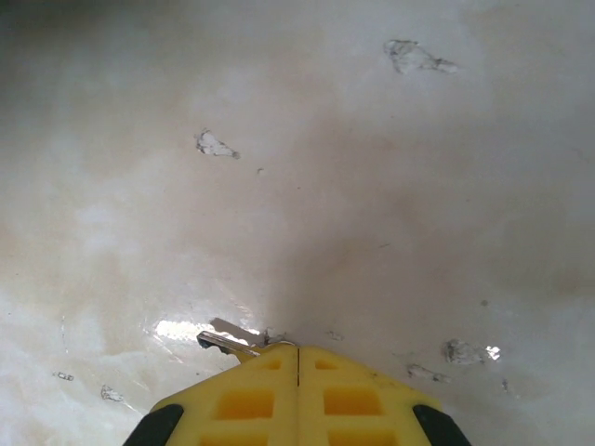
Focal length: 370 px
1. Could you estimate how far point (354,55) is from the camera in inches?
3.4 in
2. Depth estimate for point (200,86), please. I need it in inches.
3.6 in
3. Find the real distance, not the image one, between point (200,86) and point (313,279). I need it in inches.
2.2 in
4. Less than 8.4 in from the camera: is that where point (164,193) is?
Yes
